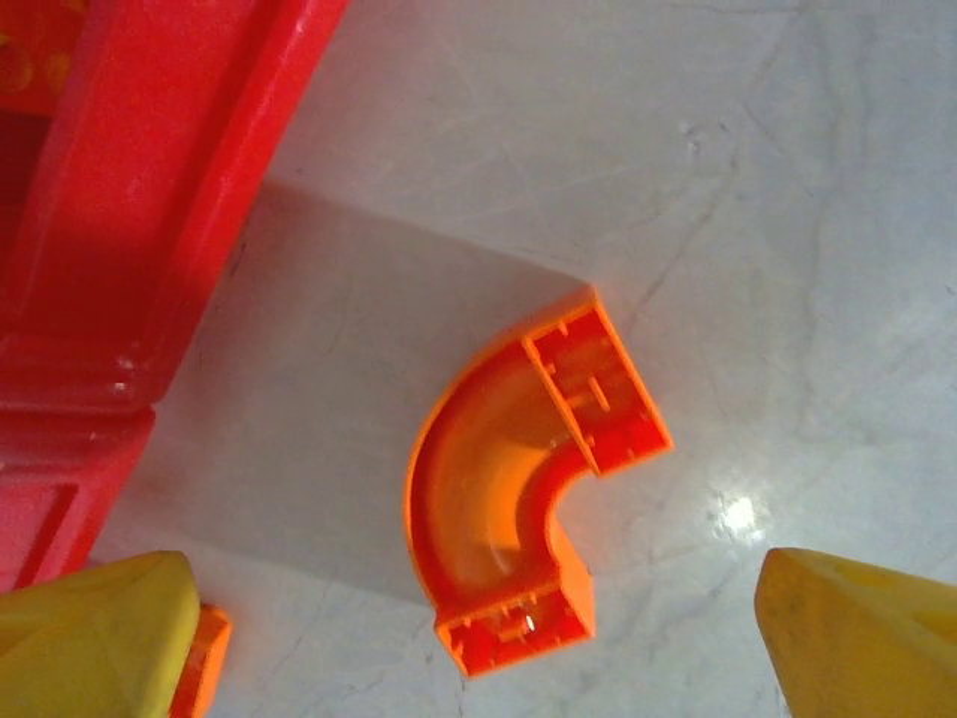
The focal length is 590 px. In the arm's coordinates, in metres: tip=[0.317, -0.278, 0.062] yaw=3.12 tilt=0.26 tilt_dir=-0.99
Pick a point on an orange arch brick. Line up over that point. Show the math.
Orange arch brick: at (464, 494)
Going straight down, the gripper lands at: (495, 495)
Gap right in the image ~ -0.006 m
Gap up in the image ~ 0.000 m
Image right, in the arm's axes = (cos(yaw), sin(yaw)) = (cos(3.12), sin(3.12)) = (-1.000, 0.022)
Image up, in the arm's axes = (-sin(yaw), cos(yaw)) = (-0.022, -1.000)
Move = gap right * image right + gap up * image up = -0.006 * (-1.000, 0.022) + 0.000 * (-0.022, -1.000) = (0.006, 0.000) m
Goal = tip + move = (0.317, -0.278) + (0.006, 0.000) = (0.323, -0.278) m
Length of the move = sqrt(0.006**2 + 0.000**2) = 0.006 m
Lined up before the move (within 0.02 m)? 0.006 < 0.02, so yes
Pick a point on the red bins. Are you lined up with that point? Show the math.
Red bins: at (150, 195)
Going straight down, the gripper lands at: (495, 495)
Gap right in the image ~ -0.044 m
Gap up in the image ~ 0.060 m
Image right, in the arm's axes = (cos(yaw), sin(yaw)) = (cos(3.12), sin(3.12)) = (-1.000, 0.022)
Image up, in the arm's axes = (-sin(yaw), cos(yaw)) = (-0.022, -1.000)
Move = gap right * image right + gap up * image up = -0.044 * (-1.000, 0.022) + 0.060 * (-0.022, -1.000) = (0.043, -0.061) m
Goal = tip + move = (0.317, -0.278) + (0.043, -0.061) = (0.360, -0.339) m
Length of the move = sqrt(0.043**2 + (-0.061)**2) = 0.075 m
Lined up (within 0.02 m)? 0.075 >= 0.02, so no
